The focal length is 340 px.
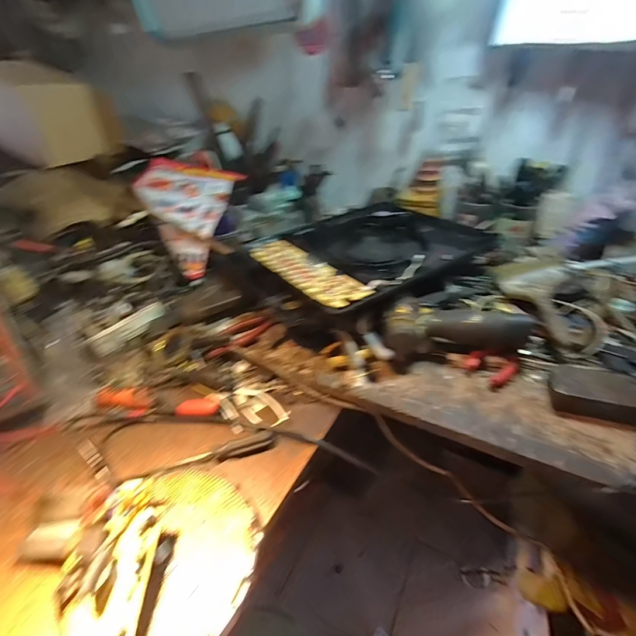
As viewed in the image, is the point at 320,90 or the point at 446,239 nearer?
the point at 446,239

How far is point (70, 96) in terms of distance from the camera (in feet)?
2.38

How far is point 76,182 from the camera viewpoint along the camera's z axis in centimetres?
75.1

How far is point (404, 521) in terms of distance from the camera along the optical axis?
3.431 feet

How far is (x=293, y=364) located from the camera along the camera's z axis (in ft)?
1.74

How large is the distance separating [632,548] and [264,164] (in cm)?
127.7

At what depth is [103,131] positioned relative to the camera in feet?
2.60

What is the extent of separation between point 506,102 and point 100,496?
3.268 feet

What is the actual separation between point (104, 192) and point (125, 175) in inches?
5.84

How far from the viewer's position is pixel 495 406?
0.44 meters

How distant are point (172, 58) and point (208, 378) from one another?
917 mm

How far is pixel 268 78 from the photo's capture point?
872mm

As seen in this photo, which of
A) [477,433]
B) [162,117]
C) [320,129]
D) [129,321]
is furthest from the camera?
[162,117]

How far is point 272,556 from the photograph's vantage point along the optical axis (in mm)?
968

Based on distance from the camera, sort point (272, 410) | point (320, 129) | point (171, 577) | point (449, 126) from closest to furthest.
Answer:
point (171, 577) < point (272, 410) < point (449, 126) < point (320, 129)

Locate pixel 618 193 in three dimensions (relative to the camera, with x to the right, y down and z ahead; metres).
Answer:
(0.569, -0.236, 0.644)

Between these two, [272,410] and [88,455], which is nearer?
[88,455]

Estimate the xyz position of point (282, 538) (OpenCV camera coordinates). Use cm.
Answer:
(-10.5, 64.3, 99.6)

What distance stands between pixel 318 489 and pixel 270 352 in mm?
716

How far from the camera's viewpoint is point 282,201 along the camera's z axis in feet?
2.68

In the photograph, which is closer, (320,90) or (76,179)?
(76,179)

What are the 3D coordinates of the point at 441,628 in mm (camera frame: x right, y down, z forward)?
(339, 849, 933)

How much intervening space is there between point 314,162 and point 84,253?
0.64 m
